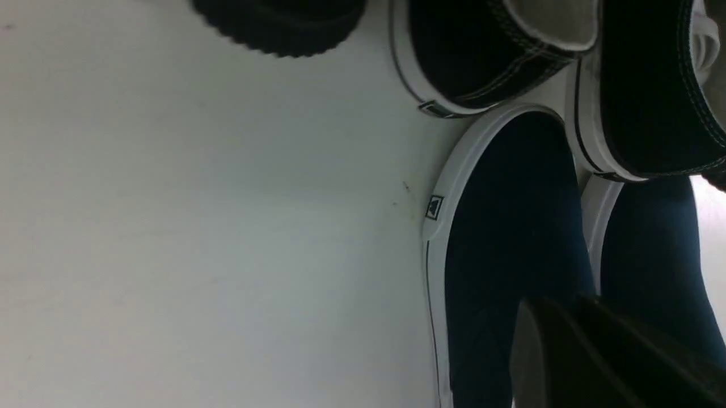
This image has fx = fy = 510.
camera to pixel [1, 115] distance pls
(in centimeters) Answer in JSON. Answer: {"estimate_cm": 25.5}
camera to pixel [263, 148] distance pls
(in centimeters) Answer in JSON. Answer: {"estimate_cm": 29.5}
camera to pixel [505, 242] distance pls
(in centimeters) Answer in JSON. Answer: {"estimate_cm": 28.7}
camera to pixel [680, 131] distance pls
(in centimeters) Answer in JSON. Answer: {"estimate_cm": 24.8}
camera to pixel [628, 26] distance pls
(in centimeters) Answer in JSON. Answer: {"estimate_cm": 25.9}
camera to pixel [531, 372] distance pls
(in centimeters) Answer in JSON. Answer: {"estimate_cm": 10.0}
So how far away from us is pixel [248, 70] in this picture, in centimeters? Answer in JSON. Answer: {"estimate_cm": 29.4}
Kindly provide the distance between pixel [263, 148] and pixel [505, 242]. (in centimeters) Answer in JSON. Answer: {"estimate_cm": 14.8}
